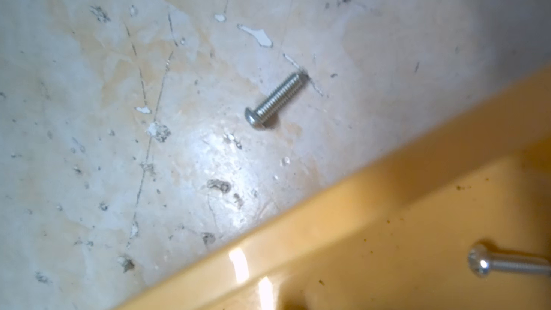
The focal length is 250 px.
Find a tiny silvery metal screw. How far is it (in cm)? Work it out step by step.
Location: (278, 98)
Endpoints: (248, 122), (308, 76)
Apparent size = √((308 - 248)² + (122 - 76)²) = 76 px
True size ≈ 2.6 cm
Distance from the camera = focal length · true size / apparent size = 250 · 2.6 / 76 = 8.6 cm
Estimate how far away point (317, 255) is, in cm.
9.6
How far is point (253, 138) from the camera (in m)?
0.096
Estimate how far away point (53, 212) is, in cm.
11.5
